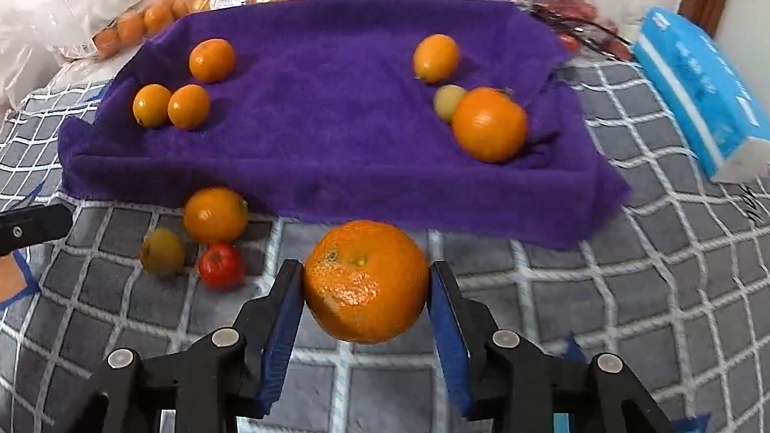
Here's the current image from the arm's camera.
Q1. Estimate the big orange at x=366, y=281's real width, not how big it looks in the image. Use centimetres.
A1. Looks like 3.9 centimetres.

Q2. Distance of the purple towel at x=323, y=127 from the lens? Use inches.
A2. The depth is 9.2 inches.

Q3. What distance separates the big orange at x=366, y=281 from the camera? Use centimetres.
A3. Looks like 10.2 centimetres.

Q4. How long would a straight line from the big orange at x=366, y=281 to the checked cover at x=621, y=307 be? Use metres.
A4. ~0.134 metres

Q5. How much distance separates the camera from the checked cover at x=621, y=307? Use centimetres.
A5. I'd estimate 13.5 centimetres.

